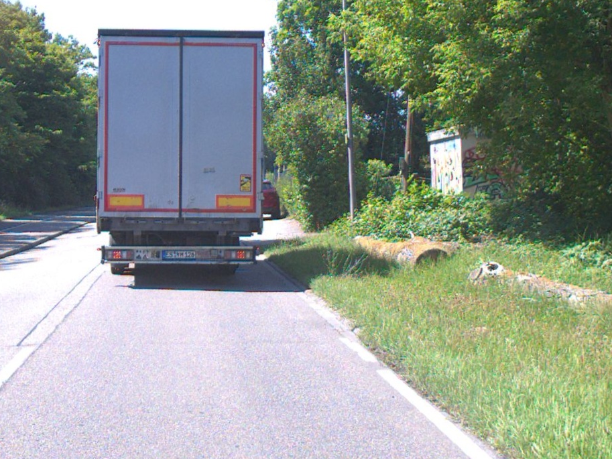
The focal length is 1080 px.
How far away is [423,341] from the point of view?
932 centimetres

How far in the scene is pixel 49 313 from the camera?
13.0 m

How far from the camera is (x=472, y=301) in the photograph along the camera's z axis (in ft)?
38.2

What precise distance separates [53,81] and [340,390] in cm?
6162

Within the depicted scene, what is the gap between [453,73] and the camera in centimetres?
1740

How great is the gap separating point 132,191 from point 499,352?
8.59 metres

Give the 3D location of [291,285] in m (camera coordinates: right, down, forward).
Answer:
(-0.23, 0.83, 16.80)

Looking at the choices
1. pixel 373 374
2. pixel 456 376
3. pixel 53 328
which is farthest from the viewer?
pixel 53 328

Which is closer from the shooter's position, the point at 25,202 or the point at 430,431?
the point at 430,431

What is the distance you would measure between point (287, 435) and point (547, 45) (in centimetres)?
1283

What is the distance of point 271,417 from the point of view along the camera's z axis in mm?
7366

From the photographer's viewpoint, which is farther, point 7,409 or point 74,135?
point 74,135

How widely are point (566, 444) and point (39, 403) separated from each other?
11.7 feet

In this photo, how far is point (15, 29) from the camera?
67.9m

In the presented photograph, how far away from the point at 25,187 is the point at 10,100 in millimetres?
13958

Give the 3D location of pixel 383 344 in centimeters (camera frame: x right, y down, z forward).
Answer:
(70, 100, 1010)

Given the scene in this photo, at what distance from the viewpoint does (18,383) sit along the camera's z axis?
8.26 metres

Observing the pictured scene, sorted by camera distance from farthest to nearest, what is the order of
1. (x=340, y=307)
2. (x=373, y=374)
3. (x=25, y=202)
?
(x=25, y=202) → (x=340, y=307) → (x=373, y=374)

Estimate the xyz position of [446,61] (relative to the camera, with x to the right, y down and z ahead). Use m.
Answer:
(2.24, -2.56, 17.60)

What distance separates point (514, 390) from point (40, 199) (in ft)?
221

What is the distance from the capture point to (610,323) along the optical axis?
994 cm

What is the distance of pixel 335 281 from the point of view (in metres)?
15.1

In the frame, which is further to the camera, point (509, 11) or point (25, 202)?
point (25, 202)
